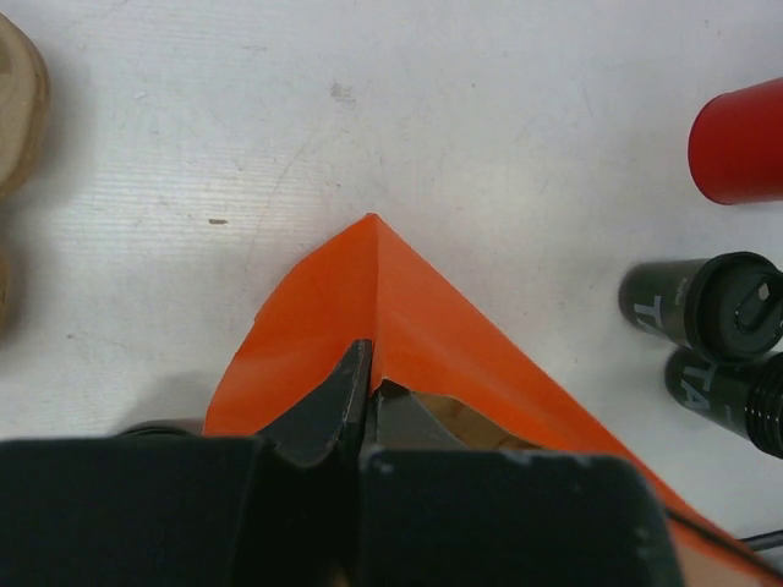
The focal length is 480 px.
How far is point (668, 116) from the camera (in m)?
0.436
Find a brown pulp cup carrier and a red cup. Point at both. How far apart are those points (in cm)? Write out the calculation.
Brown pulp cup carrier: pixel (22, 67), depth ~ 24.6 cm
Red cup: pixel (735, 146), depth ~ 40.6 cm
Offset in the image plane ~ 48.6 cm
Depth offset = 40.6 - 24.6 = 16.0 cm
Distance = sqrt(offset in the image plane**2 + depth offset**2) = sqrt(48.6**2 + 16.0**2) = 51.2 cm
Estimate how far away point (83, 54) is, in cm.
30.2
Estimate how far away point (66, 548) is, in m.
0.029
